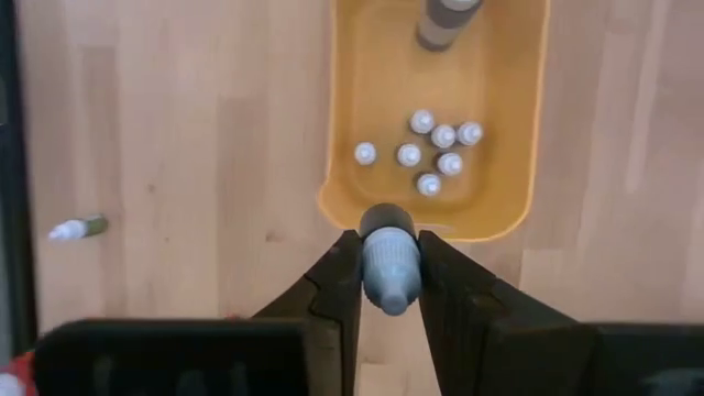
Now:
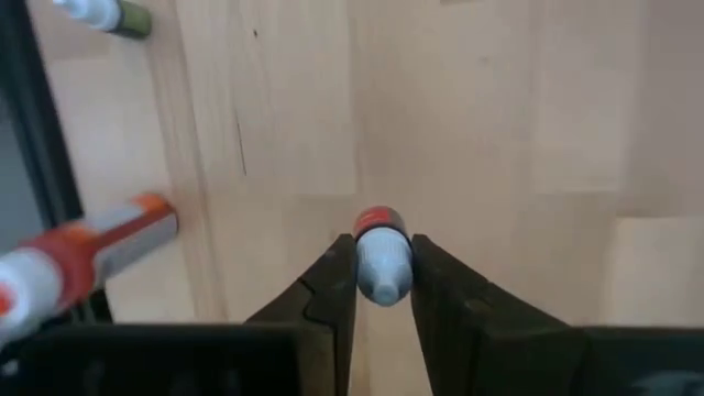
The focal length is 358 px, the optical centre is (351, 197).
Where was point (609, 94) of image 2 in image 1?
hidden
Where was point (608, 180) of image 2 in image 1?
hidden
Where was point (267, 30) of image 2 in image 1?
[172, 238]
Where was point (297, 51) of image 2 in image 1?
[188, 251]
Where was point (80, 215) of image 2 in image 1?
[34, 325]
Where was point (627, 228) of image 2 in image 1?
[361, 368]
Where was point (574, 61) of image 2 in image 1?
hidden
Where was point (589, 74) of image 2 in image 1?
hidden
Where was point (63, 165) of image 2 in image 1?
[29, 292]
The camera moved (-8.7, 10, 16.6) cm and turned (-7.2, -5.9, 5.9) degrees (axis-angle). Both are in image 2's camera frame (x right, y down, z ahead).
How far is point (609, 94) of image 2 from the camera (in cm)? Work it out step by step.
Same point in image 1: hidden, so can't triangulate
Estimated depth ≈ 17.3 cm
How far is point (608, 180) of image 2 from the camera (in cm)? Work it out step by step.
Same point in image 1: hidden, so can't triangulate
Estimated depth ≈ 18.3 cm
